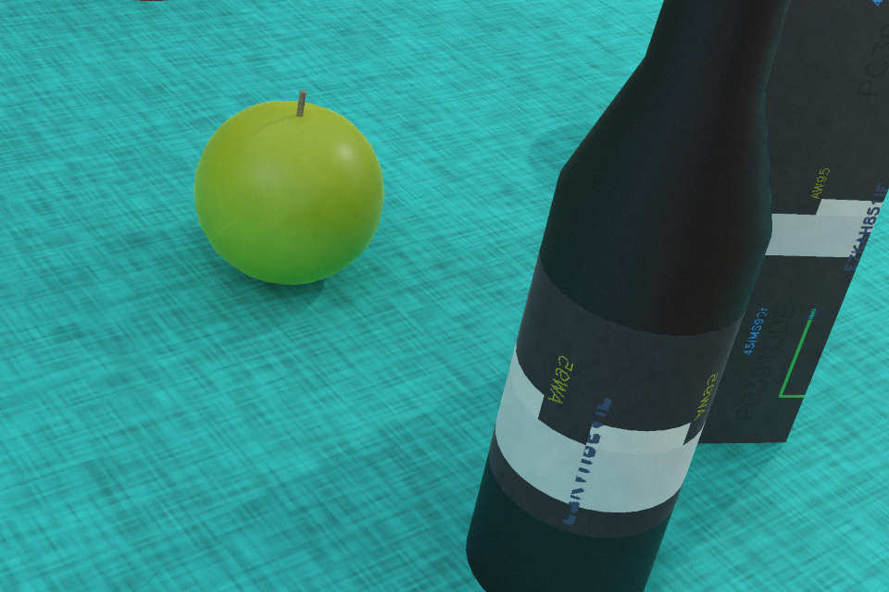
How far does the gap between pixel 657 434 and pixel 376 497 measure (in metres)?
0.116

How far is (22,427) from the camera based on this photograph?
47.5 centimetres

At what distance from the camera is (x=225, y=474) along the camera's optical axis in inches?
18.64

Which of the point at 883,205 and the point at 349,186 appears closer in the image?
the point at 349,186

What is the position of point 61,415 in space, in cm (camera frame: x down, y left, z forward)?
(4.1, 13.0, 48.3)

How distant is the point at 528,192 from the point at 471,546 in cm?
24.6

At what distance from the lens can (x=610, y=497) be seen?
41.1 cm

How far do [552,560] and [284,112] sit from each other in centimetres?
21.0

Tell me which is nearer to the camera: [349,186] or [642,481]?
[642,481]

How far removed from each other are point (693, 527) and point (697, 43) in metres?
0.203

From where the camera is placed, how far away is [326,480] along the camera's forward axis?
0.479 m

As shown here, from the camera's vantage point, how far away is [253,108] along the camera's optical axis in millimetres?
549

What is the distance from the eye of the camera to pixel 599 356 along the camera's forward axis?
0.386 metres

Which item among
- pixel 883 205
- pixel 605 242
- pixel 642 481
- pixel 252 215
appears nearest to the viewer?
pixel 605 242

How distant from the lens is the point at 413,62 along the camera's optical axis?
0.758 m

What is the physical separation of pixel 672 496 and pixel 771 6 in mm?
154

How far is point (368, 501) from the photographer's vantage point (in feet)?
1.557

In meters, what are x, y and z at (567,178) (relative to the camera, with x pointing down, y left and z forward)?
(-0.032, -0.033, 0.384)

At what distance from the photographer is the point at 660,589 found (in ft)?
1.524

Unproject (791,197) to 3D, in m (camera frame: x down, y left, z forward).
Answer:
(-0.032, -0.114, 0.470)

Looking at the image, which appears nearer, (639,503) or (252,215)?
(639,503)

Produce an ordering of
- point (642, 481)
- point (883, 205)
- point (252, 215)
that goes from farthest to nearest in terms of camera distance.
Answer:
point (883, 205)
point (252, 215)
point (642, 481)

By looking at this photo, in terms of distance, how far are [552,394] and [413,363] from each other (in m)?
0.146
